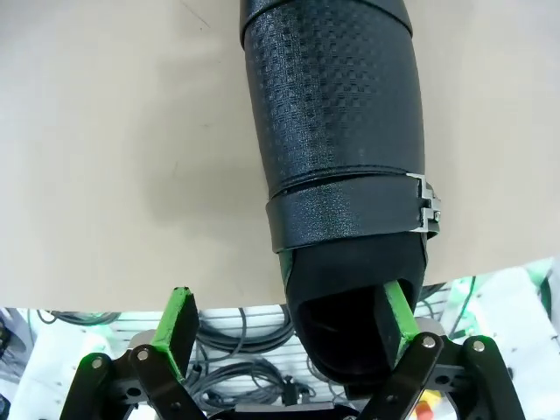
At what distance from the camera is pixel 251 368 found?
538 millimetres

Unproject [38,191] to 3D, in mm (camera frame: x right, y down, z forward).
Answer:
(-187, -21, 192)

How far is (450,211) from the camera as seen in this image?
0.21m

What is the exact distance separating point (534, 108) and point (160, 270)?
31.0cm

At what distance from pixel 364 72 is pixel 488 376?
0.11 metres

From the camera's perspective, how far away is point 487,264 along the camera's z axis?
0.24 metres

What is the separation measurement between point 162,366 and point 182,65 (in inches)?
5.85

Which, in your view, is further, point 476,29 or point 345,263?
point 476,29

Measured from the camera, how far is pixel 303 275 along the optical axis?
4.66 inches

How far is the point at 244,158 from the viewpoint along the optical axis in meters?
0.19

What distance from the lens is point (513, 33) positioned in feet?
0.45

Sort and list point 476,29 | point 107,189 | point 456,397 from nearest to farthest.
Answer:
1. point 456,397
2. point 476,29
3. point 107,189

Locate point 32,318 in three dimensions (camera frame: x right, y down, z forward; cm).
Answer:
(-51.0, 20.7, 48.4)

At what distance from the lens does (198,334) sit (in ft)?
1.58

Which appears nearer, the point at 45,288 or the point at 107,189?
the point at 107,189

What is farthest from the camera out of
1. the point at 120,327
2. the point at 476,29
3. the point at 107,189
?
the point at 120,327

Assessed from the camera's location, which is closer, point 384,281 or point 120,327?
point 384,281

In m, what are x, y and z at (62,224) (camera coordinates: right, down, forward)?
(-0.173, 0.005, 0.209)

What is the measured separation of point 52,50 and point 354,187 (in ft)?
0.64

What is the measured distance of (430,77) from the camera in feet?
0.53

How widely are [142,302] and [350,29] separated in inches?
10.17

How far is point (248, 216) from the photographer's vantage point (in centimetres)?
21.0

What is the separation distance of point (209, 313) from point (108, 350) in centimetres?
24.1
